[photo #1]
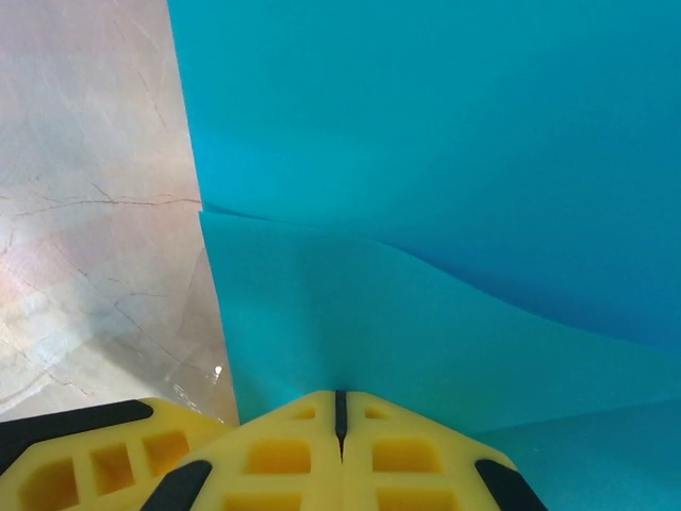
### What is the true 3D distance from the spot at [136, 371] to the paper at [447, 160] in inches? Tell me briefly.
About 5.2 inches, straight-line.

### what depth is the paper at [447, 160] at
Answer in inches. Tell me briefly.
I'd say 2.4 inches.

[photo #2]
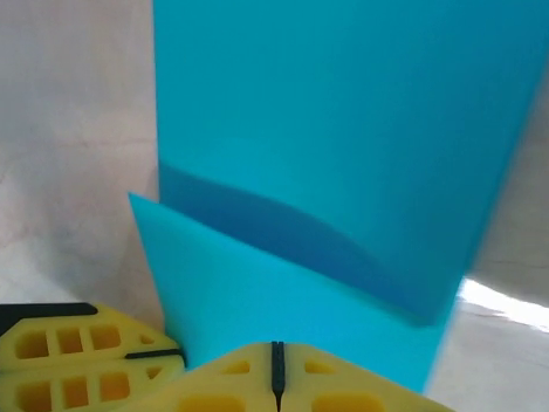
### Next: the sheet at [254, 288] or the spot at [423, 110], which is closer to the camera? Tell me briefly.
Closer: the spot at [423, 110]

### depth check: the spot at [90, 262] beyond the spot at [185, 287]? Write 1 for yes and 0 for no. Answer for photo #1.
1

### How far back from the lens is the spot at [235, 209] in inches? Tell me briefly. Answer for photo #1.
3.4 inches, roughly.

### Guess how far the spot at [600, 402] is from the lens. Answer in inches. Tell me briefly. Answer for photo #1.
It's about 2.5 inches away.

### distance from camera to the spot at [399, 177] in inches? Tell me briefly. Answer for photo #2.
The spot at [399, 177] sits about 4.1 inches away.

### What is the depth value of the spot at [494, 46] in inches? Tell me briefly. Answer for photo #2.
Estimated at 3.3 inches.

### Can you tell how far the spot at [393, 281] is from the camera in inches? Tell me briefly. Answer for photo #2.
Roughly 4.5 inches.

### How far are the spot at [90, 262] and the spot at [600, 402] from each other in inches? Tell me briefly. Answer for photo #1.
5.4 inches or so.

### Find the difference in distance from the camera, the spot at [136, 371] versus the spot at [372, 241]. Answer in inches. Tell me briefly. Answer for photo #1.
2.8 inches, approximately.

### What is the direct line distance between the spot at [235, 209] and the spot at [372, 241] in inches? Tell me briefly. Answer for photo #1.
The distance is about 1.2 inches.

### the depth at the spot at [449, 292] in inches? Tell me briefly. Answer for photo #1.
About 2.7 inches from the camera.

